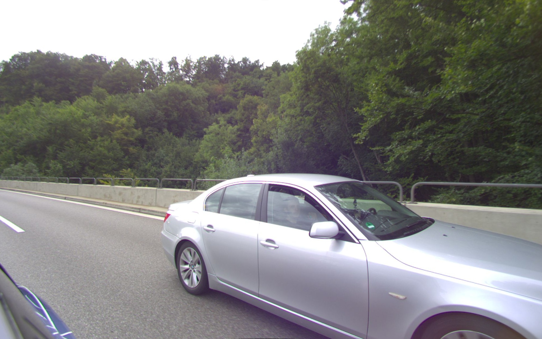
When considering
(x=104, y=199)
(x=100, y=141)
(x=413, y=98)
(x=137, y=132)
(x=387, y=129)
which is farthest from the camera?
(x=137, y=132)

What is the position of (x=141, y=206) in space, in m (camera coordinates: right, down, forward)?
(-5.03, 1.49, 11.25)

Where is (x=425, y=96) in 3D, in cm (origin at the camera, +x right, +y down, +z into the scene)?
(522, -230, 928)

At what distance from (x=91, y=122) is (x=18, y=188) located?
116ft

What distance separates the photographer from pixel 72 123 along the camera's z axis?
188ft

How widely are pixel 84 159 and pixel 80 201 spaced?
43.3 metres

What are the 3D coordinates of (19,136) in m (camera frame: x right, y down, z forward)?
(-46.96, -5.92, 53.47)

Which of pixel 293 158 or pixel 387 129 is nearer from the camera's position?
pixel 293 158

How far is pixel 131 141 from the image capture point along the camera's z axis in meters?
61.6

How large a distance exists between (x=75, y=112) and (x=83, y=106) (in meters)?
12.3

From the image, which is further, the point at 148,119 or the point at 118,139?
the point at 148,119

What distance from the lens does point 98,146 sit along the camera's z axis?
5383 centimetres

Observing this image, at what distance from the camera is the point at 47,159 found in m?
49.9

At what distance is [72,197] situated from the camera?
16.2m

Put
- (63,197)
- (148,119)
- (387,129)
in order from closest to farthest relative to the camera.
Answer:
(63,197)
(387,129)
(148,119)

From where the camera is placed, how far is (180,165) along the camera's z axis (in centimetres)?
5524

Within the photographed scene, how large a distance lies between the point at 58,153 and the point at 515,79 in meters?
68.0

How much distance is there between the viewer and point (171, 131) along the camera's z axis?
75420 millimetres

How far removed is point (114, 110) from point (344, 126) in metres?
68.3

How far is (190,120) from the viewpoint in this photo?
7808 cm

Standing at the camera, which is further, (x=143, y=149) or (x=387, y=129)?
(x=143, y=149)

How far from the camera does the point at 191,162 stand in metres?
55.2

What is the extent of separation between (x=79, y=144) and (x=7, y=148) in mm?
12130
